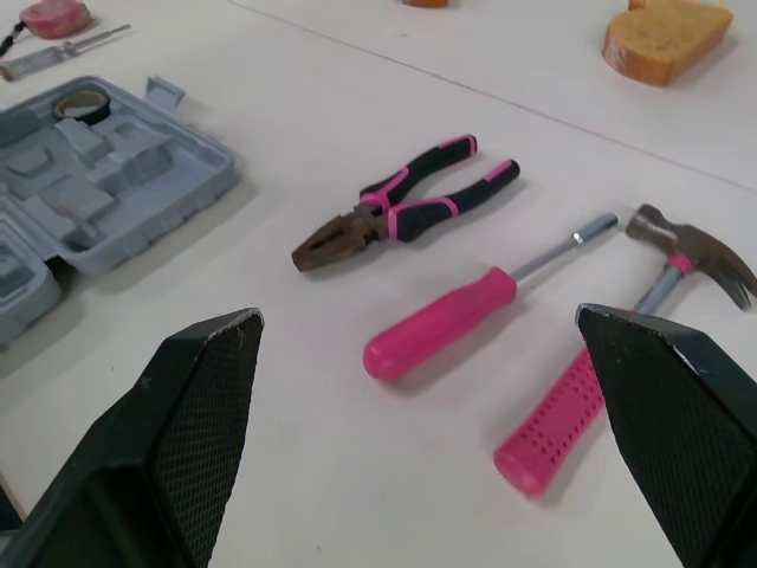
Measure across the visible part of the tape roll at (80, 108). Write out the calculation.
True size: about 4.3 cm
Endpoints: (55, 116), (110, 100)
Apparent size = sqrt((110 - 55)^2 + (116 - 100)^2) = 57 px
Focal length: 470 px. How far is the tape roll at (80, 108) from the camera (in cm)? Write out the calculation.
Depth = focal length * true size / apparent size = 470 * 4.3 / 57 = 35.5 cm
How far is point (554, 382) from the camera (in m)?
0.218
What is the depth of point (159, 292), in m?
0.259
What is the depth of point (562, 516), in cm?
18.2
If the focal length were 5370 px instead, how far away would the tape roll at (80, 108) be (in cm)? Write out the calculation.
Depth = focal length * true size / apparent size = 5370 * 4.3 / 57 = 405.1 cm
